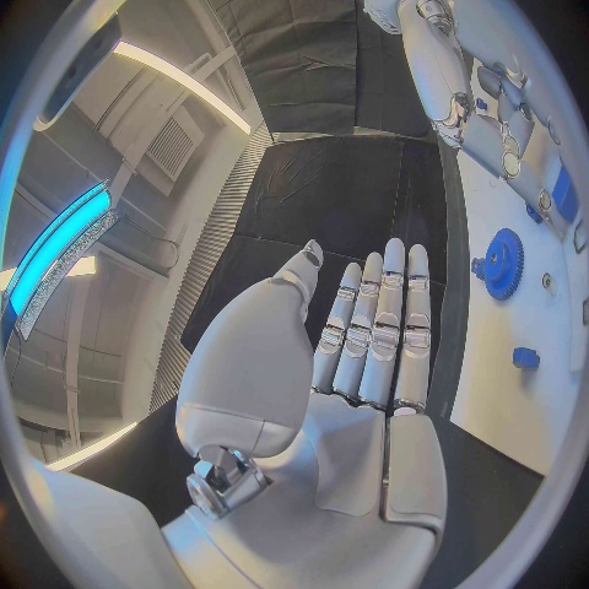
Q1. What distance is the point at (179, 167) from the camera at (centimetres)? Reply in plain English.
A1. Looking through the camera, the point at (179, 167) is about 122.5 centimetres away.

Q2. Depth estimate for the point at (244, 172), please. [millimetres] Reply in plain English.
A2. From the lens, the point at (244, 172) is about 1361 millimetres away.

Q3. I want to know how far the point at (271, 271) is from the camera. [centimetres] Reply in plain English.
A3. The point at (271, 271) is at a depth of 87.4 centimetres.

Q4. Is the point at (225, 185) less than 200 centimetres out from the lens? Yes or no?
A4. Yes.

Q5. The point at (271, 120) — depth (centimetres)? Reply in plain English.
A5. The distance from the camera to the point at (271, 120) is 108.2 centimetres.

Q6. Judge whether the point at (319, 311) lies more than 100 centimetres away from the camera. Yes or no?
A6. No.

